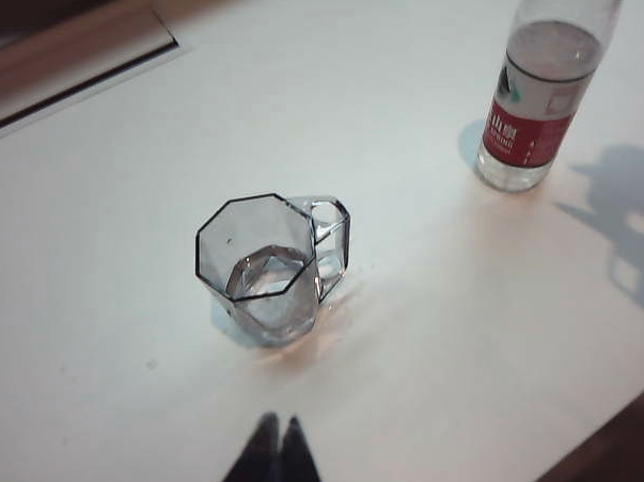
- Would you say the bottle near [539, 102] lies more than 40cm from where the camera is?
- no
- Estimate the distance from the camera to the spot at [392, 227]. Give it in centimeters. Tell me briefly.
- The spot at [392, 227] sits about 42.9cm away.
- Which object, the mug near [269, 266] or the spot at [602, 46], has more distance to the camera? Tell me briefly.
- The mug near [269, 266] lies farther out.
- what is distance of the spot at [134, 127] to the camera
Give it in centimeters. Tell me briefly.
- I'd estimate 52.0cm.
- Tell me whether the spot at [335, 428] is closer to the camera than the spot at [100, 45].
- yes
